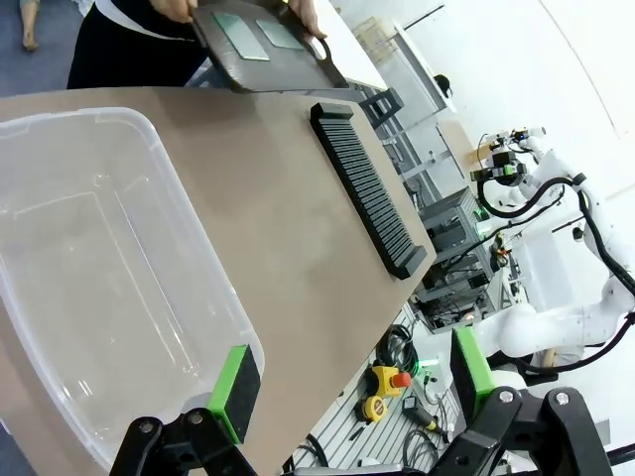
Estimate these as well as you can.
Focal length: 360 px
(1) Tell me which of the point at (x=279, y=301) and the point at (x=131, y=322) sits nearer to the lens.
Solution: the point at (x=131, y=322)
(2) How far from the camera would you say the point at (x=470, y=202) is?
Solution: approximately 2836 mm
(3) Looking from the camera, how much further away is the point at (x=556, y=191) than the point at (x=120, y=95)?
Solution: approximately 469 mm
